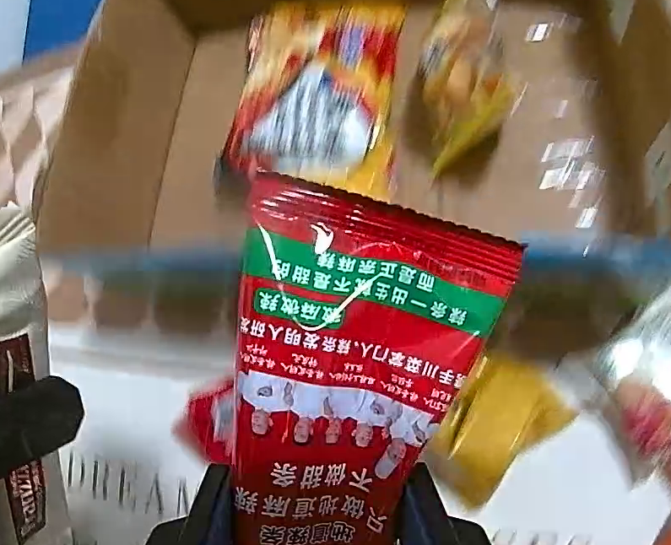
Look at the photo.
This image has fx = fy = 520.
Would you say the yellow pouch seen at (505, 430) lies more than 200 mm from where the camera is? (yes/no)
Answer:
yes
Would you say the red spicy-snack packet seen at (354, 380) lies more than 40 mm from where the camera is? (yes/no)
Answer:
yes
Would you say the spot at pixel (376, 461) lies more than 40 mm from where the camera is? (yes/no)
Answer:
yes
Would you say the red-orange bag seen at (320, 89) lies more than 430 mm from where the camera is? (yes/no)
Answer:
no
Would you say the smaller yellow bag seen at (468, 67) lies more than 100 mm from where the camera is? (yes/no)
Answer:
yes
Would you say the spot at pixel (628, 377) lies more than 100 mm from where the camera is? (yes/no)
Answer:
yes
